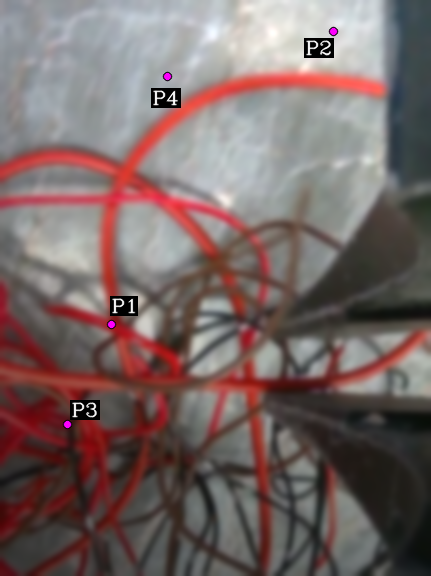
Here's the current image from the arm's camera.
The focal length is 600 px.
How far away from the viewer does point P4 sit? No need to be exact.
16 cm.
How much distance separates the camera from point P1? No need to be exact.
17 cm.
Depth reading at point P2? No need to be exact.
16 cm.
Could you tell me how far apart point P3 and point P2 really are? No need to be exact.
13 cm.
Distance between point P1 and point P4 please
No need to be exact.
7 cm.
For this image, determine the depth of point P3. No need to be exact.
17 cm.
